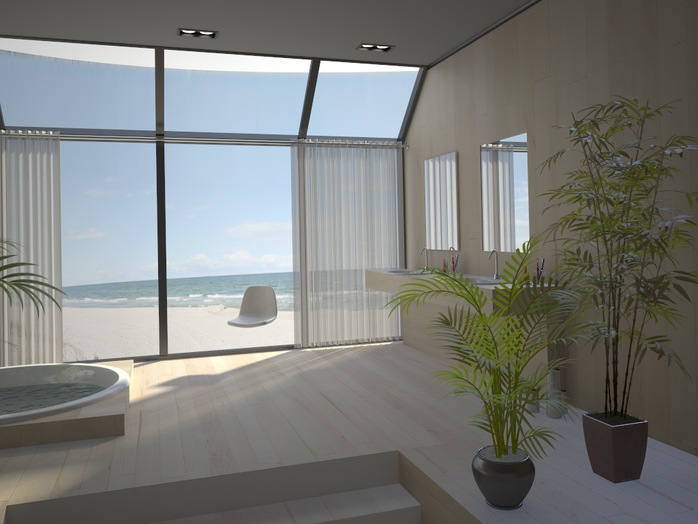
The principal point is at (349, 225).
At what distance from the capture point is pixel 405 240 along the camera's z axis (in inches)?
254

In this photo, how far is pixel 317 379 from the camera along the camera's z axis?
188 inches

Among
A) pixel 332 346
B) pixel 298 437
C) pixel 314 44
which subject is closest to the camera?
pixel 298 437

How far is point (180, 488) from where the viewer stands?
283cm

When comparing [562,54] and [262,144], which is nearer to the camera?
[562,54]

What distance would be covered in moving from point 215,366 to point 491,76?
3397 mm

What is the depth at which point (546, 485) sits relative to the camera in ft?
8.87

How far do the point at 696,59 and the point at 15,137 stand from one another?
16.9 feet

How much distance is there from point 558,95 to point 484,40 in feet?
3.67

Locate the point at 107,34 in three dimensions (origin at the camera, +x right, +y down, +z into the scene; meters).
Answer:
(-1.90, -1.51, 4.75)

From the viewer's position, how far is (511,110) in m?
4.51

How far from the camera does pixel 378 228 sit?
6238 millimetres

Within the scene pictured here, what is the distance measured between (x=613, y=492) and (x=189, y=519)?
1.91 metres

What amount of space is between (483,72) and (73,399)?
3.96 m

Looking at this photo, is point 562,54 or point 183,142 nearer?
point 562,54

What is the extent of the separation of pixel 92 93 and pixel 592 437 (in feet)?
48.8

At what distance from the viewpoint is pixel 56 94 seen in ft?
47.6

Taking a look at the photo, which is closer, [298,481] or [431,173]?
[298,481]

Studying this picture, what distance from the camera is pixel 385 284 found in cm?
557

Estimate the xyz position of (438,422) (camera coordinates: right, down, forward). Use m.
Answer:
(0.54, 1.18, 3.63)

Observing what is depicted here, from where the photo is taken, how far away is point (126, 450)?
3.26 m

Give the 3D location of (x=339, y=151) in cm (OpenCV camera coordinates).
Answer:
(-9, -75, 611)

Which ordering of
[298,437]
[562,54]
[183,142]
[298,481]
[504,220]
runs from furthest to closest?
[183,142], [504,220], [562,54], [298,437], [298,481]
